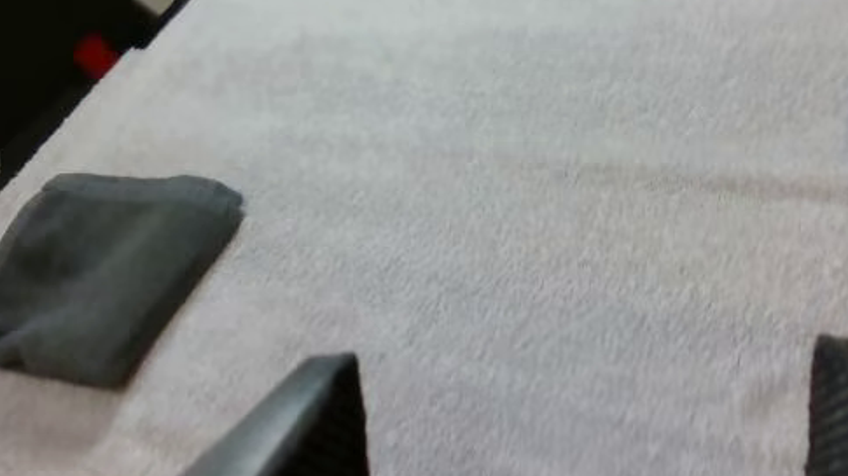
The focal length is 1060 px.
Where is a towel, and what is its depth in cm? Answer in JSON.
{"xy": [98, 259], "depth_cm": 66.2}
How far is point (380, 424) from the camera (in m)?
0.539
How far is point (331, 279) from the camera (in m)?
0.630
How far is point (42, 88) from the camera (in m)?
1.223
